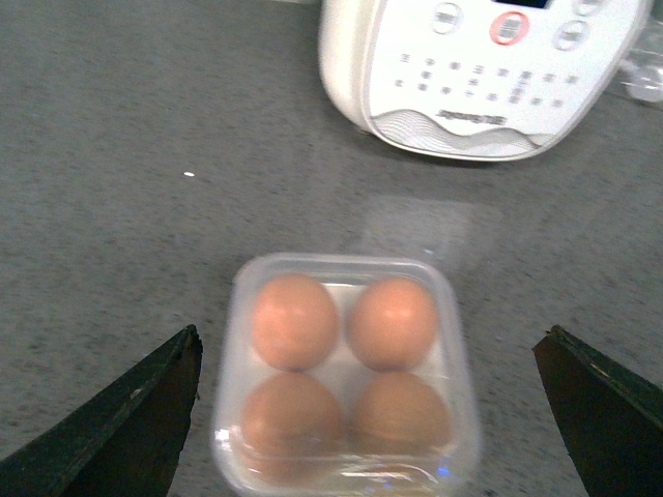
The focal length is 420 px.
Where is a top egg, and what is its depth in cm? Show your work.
Pixel: (295, 315)
Edge pixels: (296, 273), (296, 370)
Apparent span = 370 - 273 = 97 px
Actual span ≈ 4.0 cm
Depth = focal length * actual span / apparent span = 420 * 4.0 / 97 = 17.3 cm
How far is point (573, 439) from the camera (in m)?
0.089
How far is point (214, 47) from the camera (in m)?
0.405
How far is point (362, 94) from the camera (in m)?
0.272
